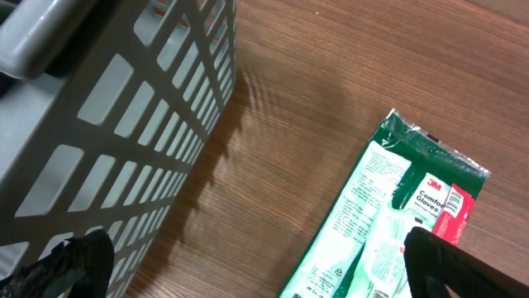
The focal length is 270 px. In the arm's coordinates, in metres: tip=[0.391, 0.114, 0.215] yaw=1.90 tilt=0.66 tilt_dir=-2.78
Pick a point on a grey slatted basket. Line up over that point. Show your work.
Grey slatted basket: pixel (127, 150)
Spot straight below the gripper: (268, 217)
Error right in the image ≈ -0.080 m
Error up in the image ≈ 0.043 m
Image right, in the arm's axes = (cos(yaw), sin(yaw)) = (cos(1.90), sin(1.90)) = (-0.323, 0.946)
Image up, in the arm's axes = (-sin(yaw), cos(yaw)) = (-0.946, -0.323)
Move = error right × image right + error up × image up = -0.080 × (-0.323, 0.946) + 0.043 × (-0.946, -0.323) = (-0.015, -0.090) m
New position = tip + move = (0.391, 0.114) + (-0.015, -0.090) = (0.376, 0.024) m
Distance to move = √((-0.015)² + (-0.090)²) = 0.091 m
Lined up before moving (within 0.02 m)? 0.091 ≥ 0.02, so no
